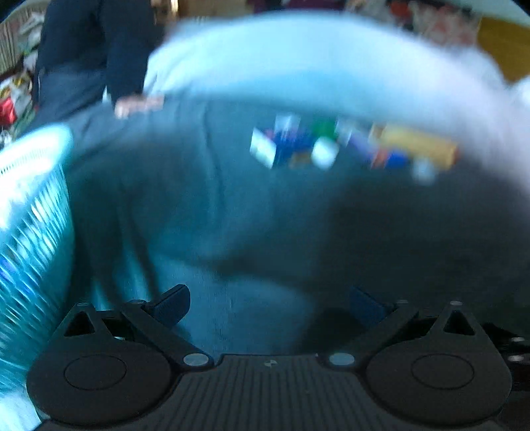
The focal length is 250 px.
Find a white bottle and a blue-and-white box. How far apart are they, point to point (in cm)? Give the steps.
White bottle: at (325, 153), depth ≈ 29.4 cm
Blue-and-white box: at (265, 151), depth ≈ 29.1 cm
Offset in the image plane ≈ 7.4 cm
Depth offset = 29.4 - 29.1 = 0.3 cm
Straight-line distance = sqrt(offset in the image plane^2 + depth offset^2) = sqrt(7.4^2 + 0.3^2) = 7.4 cm
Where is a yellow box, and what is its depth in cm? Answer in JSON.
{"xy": [421, 149], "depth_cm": 28.5}
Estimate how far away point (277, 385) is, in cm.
4.8
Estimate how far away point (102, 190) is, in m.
0.262
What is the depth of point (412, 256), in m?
0.196
